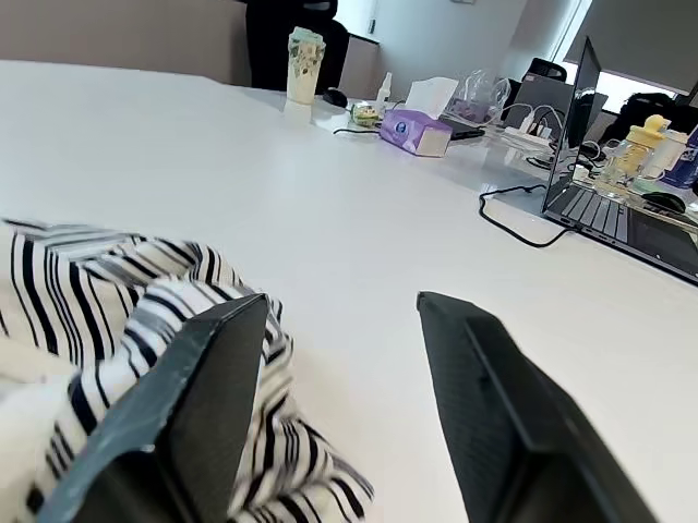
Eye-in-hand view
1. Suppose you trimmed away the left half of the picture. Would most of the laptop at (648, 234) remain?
Yes.
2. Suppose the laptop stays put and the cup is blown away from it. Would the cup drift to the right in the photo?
No.
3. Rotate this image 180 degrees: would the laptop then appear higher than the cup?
Yes.
